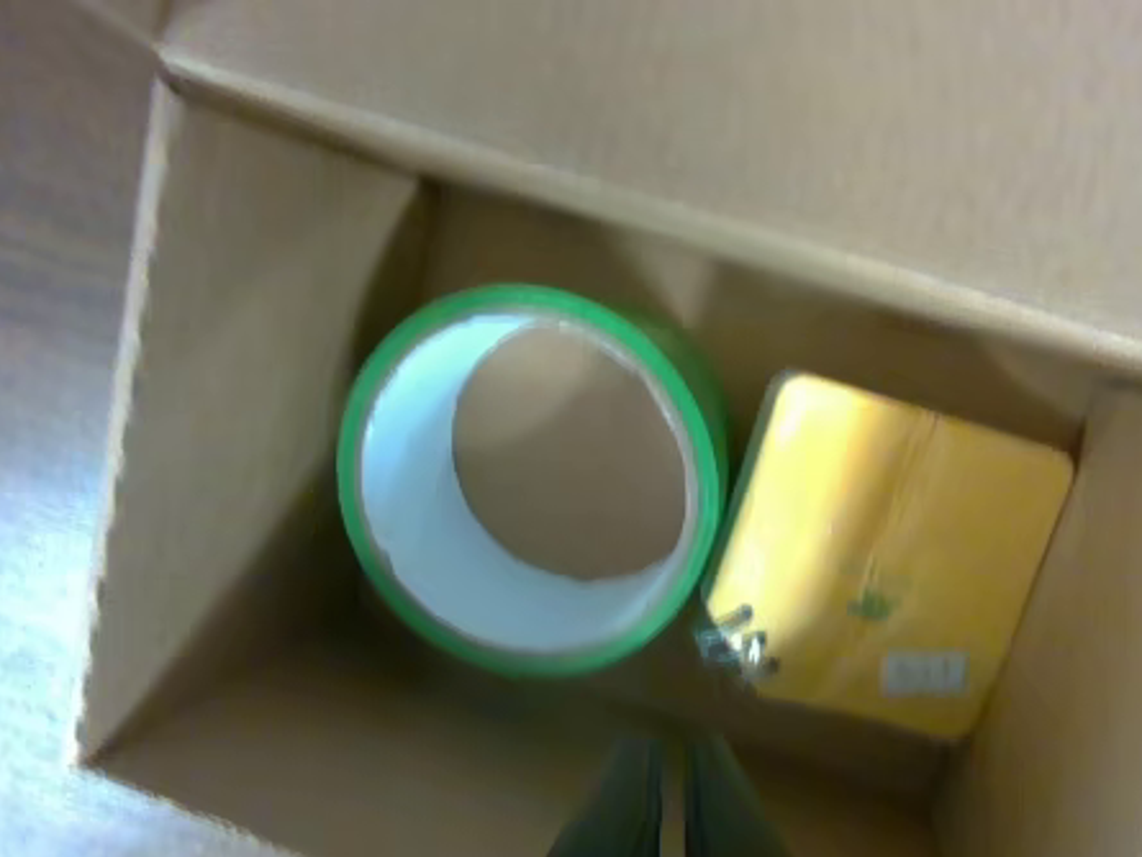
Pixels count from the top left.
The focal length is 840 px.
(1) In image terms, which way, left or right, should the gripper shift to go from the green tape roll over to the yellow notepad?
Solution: Right
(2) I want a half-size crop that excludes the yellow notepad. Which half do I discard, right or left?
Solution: Right
